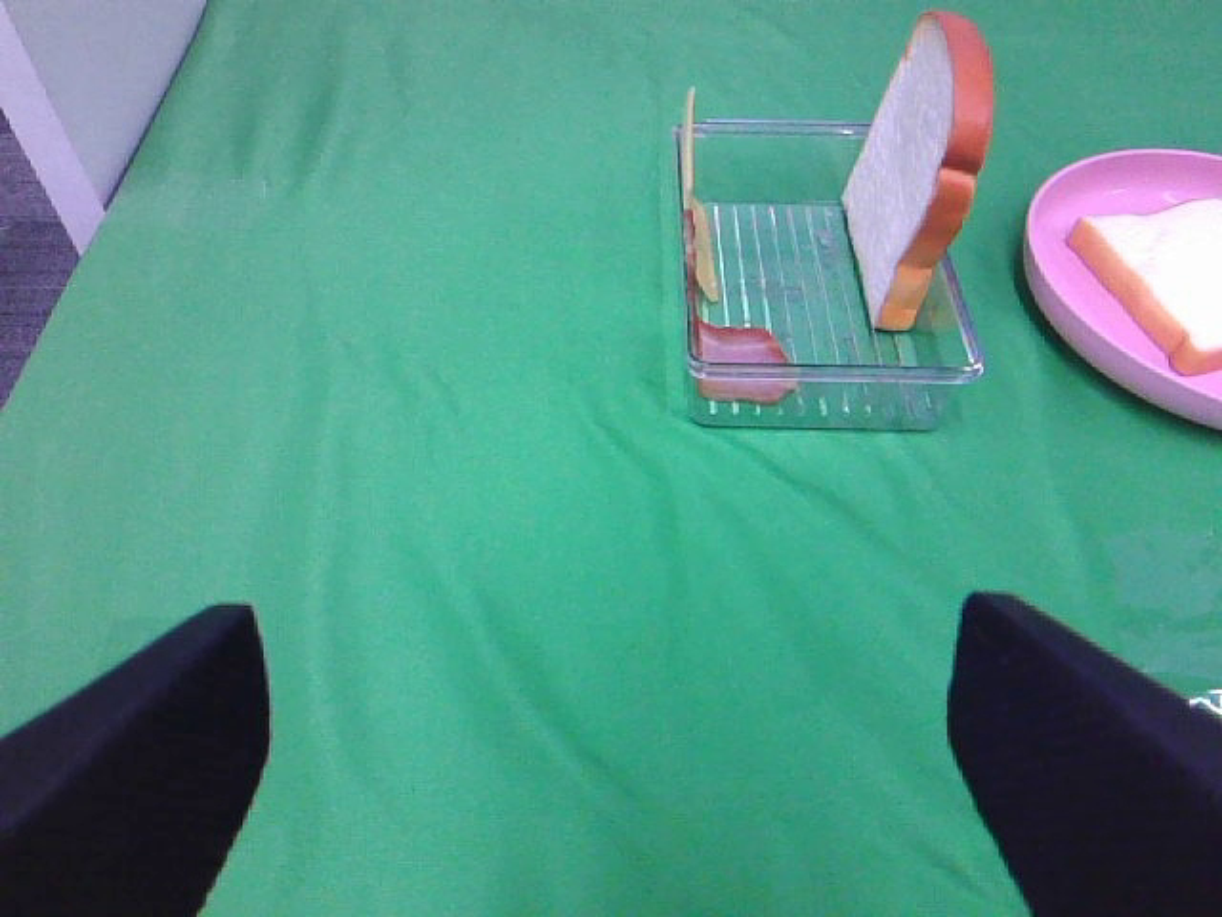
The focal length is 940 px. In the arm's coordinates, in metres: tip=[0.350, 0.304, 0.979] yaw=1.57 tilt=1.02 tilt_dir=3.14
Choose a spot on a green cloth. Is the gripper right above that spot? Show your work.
Green cloth: at (608, 658)
Where the gripper would land: below the image
Offset right in the image ≈ 0.010 m
Offset up in the image ≈ 0.107 m
Image right, in the arm's axes = (cos(yaw), sin(yaw)) = (cos(1.57), sin(1.57)) = (0.001, 1.000)
Image up, in the arm's axes = (-sin(yaw), cos(yaw)) = (-1.000, 0.001)
Move = offset right * image right + offset up * image up = 0.010 * (0.001, 1.000) + 0.107 * (-1.000, 0.001) = (-0.107, 0.010) m
Goal = tip + move = (0.350, 0.304) + (-0.107, 0.010) = (0.243, 0.314) m
Distance to move = sqrt((-0.107)^2 + 0.010^2) = 0.107 m
Lined up (within 0.02 m)? 0.107 >= 0.02, so no
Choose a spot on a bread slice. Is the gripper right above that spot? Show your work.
Bread slice: at (909, 190)
Where the gripper would land: below the image
Offset right in the image ≈ 0.154 m
Offset up in the image ≈ 0.322 m
Image right, in the arm's axes = (cos(yaw), sin(yaw)) = (cos(1.57), sin(1.57)) = (0.001, 1.000)
Image up, in the arm's axes = (-sin(yaw), cos(yaw)) = (-1.000, 0.001)
Move = offset right * image right + offset up * image up = 0.154 * (0.001, 1.000) + 0.322 * (-1.000, 0.001) = (-0.322, 0.154) m
Goal = tip + move = (0.350, 0.304) + (-0.322, 0.154) = (0.028, 0.458) m
Distance to move = sqrt((-0.322)^2 + 0.154^2) = 0.357 m
Lined up (within 0.02 m)? 0.357 >= 0.02, so no
